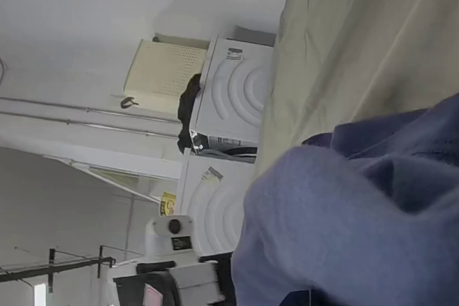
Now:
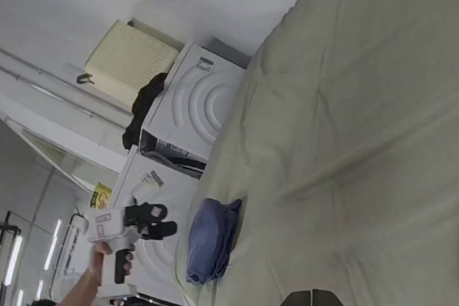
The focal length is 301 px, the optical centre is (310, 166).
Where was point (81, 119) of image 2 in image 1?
[138, 140]
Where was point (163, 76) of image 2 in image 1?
[198, 76]
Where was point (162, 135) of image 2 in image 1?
[211, 132]
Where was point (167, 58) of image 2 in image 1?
[198, 59]
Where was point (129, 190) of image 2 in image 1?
[192, 191]
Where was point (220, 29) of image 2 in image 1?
[239, 17]
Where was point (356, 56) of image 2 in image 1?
out of view
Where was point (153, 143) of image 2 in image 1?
[205, 142]
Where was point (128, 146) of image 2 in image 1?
[183, 151]
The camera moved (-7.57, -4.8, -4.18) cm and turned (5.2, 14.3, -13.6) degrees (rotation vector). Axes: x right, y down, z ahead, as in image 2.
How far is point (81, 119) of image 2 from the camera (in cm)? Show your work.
Same point in image 1: (138, 140)
Lens distortion: too large to triangulate
Estimated depth ≈ 178.9 cm
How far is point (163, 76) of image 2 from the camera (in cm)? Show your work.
Same point in image 1: (198, 76)
Lens distortion: too large to triangulate
Estimated depth ≈ 133.3 cm
